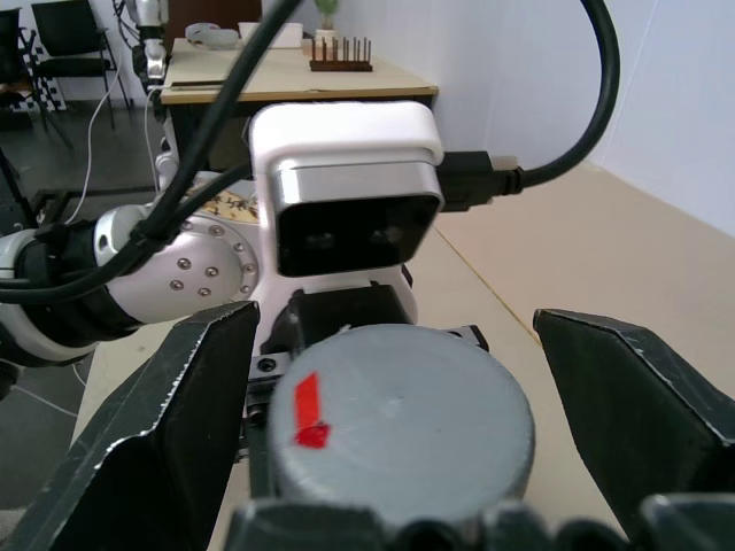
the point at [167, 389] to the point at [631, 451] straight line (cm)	7.1
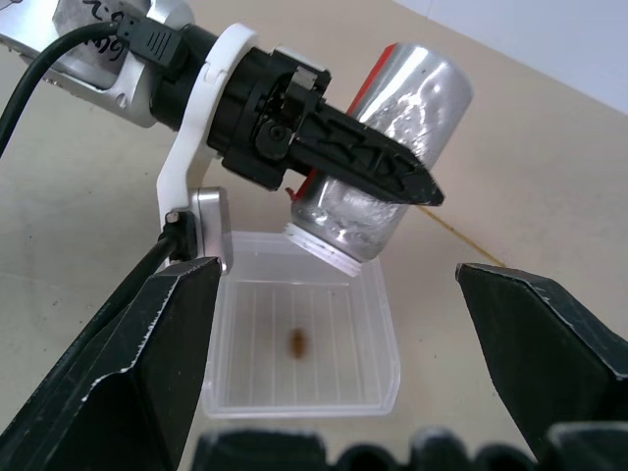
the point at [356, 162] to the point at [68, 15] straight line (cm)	12.9
